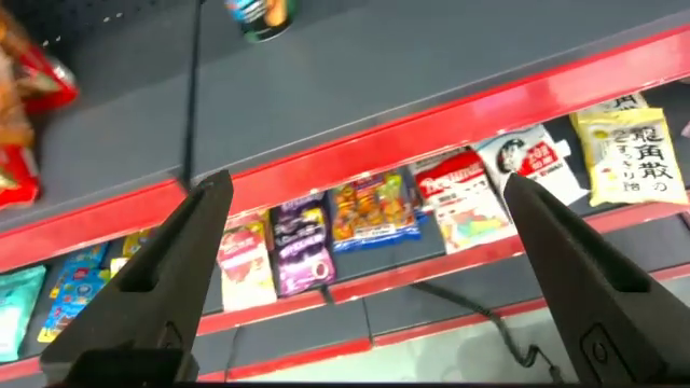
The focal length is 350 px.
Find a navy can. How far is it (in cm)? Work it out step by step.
Position in the image: (262, 16)
Edges: (237, 21), (291, 21)
Apparent size = 291 - 237 = 54 px
Real size: about 5.5 cm
Depth = focal length * real size / apparent size = 350 * 5.5 / 54 = 35.6 cm
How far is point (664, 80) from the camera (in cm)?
26.6
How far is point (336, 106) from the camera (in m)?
0.295
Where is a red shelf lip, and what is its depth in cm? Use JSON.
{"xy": [619, 71], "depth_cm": 26.2}
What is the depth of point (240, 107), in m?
0.330
